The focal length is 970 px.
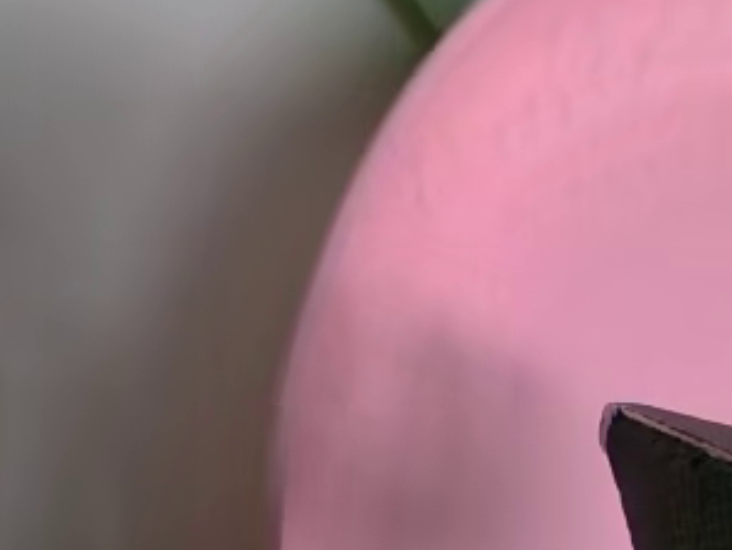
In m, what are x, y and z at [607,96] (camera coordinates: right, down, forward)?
(0.036, -0.027, 0.161)

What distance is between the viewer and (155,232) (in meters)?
0.14

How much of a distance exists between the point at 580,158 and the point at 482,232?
0.02 meters

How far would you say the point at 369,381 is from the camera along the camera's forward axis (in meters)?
0.13

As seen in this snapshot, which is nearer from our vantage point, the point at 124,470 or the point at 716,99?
the point at 124,470

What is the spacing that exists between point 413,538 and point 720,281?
7.5cm

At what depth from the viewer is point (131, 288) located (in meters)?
0.14

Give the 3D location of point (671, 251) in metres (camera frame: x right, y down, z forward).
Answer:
(0.049, -0.003, 0.170)

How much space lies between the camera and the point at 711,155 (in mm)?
176

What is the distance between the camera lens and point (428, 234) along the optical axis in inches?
5.53

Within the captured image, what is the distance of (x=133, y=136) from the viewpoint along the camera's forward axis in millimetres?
147

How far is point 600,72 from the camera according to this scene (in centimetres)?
15.6

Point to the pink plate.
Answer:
(593, 416)

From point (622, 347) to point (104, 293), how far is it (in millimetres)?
80

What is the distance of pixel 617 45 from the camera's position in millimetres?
155

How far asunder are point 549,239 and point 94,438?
75 millimetres
